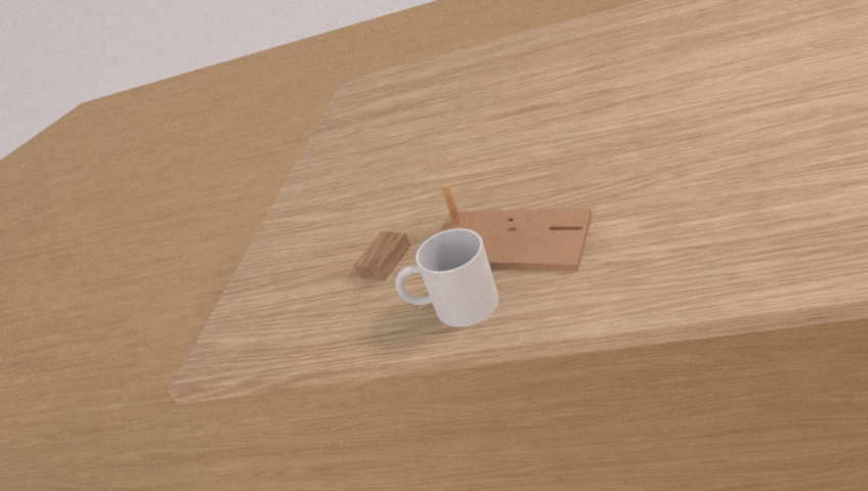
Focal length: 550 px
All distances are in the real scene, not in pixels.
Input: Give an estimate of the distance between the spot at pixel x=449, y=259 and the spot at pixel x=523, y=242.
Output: 0.11m
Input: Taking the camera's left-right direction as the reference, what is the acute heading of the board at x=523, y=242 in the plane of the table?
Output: 21 deg
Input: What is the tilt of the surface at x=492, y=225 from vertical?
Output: 90 deg
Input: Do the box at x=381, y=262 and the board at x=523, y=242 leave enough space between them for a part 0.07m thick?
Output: nope
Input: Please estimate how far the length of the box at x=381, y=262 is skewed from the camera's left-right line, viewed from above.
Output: 63 deg
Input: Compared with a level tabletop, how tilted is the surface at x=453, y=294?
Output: 90 deg
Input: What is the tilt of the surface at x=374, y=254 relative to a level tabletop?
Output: 0 deg
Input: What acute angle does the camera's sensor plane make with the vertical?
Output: 35 deg
